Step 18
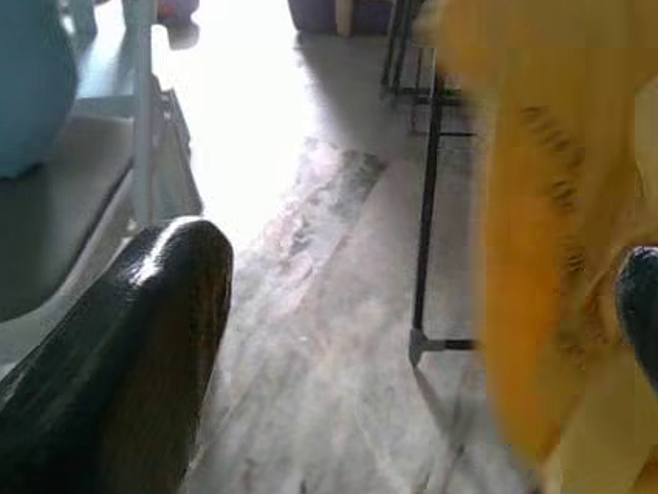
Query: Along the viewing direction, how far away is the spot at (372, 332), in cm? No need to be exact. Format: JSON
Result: {"result_cm": 100}
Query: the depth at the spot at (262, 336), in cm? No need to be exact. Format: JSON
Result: {"result_cm": 99}
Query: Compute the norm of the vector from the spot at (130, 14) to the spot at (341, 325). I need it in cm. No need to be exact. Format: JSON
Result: {"result_cm": 56}
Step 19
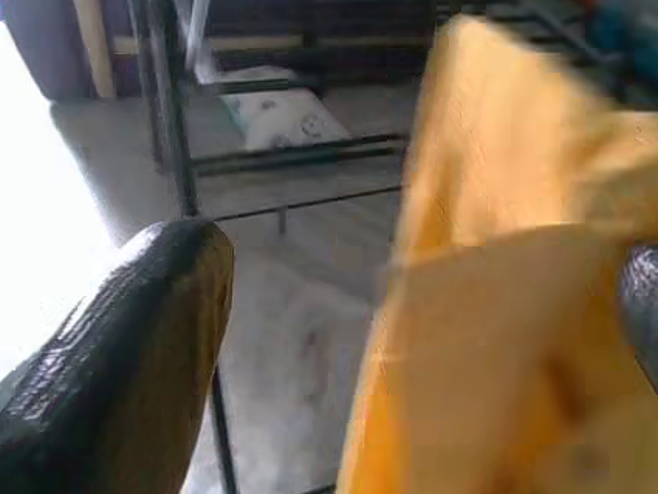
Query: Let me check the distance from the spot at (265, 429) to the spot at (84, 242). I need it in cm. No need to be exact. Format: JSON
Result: {"result_cm": 50}
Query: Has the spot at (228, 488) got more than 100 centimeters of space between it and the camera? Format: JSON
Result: {"result": false}
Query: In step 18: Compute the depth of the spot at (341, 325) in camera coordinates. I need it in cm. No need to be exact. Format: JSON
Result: {"result_cm": 101}
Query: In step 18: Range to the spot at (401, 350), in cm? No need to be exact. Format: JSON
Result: {"result_cm": 97}
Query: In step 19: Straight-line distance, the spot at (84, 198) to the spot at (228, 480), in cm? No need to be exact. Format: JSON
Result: {"result_cm": 70}
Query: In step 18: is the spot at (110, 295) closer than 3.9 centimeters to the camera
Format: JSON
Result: {"result": false}
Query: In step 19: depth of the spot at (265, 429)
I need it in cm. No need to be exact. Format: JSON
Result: {"result_cm": 89}
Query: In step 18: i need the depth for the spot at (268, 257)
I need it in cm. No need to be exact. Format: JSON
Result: {"result_cm": 112}
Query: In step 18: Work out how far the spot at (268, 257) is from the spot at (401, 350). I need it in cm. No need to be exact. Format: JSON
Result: {"result_cm": 30}
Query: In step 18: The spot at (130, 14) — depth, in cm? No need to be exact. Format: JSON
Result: {"result_cm": 65}
